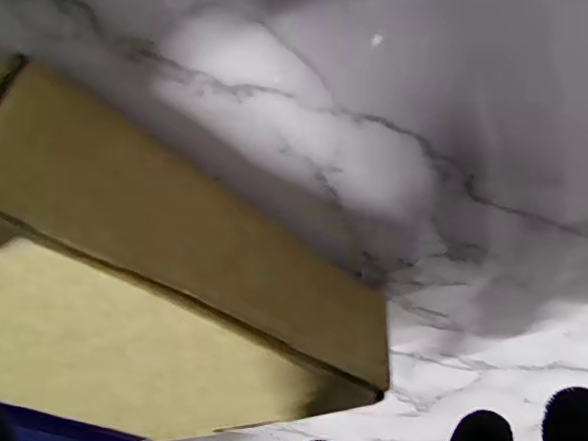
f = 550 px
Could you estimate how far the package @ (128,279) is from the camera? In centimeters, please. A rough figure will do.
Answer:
Close to 10 cm.
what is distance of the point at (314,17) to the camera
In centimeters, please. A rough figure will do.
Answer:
Close to 9 cm.
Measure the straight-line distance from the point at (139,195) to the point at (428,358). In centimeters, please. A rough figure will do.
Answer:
The distance is about 14 cm.
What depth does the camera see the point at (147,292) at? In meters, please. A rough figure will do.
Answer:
0.10 m.
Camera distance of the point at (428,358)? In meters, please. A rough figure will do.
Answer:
0.20 m, roughly.
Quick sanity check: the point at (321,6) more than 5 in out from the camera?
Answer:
nope
